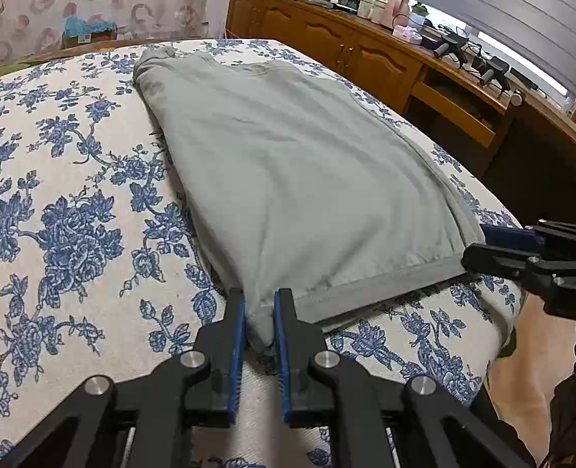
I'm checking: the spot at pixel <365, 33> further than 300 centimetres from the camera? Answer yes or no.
no
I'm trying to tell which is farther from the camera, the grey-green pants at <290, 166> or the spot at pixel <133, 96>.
the spot at pixel <133, 96>
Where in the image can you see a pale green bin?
pale green bin not found
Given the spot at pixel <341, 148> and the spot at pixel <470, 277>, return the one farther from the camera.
the spot at pixel <341, 148>
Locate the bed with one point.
<10, 196>
